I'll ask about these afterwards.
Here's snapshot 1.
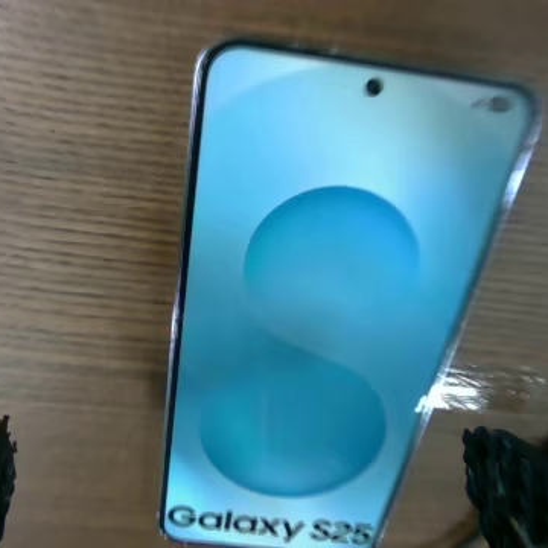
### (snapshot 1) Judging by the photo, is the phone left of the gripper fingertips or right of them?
right

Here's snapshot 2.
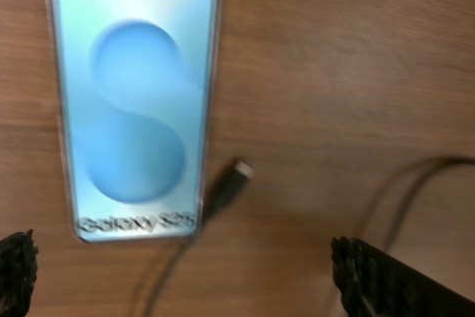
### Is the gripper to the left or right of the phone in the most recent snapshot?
right

